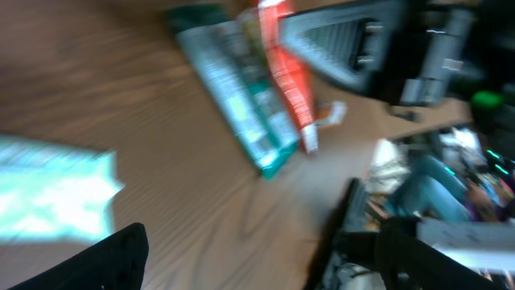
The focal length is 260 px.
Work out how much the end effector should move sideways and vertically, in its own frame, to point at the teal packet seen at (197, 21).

Left: 9.7 cm, then up: 6.7 cm

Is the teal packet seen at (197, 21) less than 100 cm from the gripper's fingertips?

Yes

